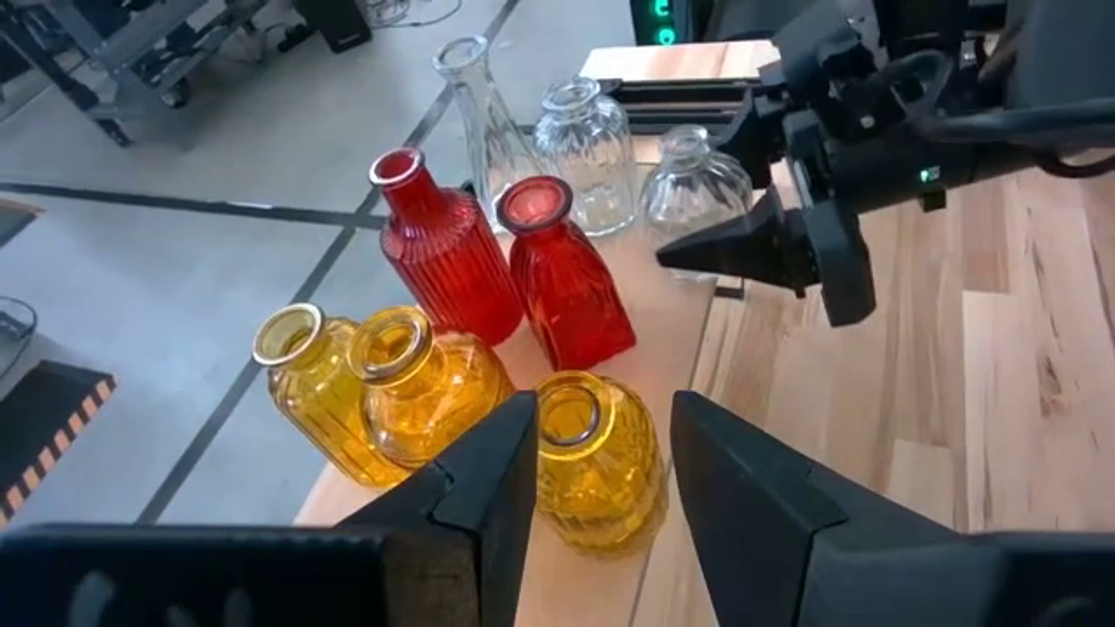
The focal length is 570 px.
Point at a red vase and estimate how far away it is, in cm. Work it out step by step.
Position in the image: (560, 270)
Opposite edges: (520, 288), (599, 256)
Size in the image = sqrt((599 - 520)^2 + (288 - 256)^2) = 85 px
Physical size: about 4.4 cm
Depth = focal length * physical size / size in the image = 570 * 4.4 / 85 = 29.5 cm
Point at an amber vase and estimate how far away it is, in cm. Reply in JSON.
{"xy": [304, 338], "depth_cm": 25.5}
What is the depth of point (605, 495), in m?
0.215
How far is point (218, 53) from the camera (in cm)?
359.2
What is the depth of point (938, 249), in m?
0.490
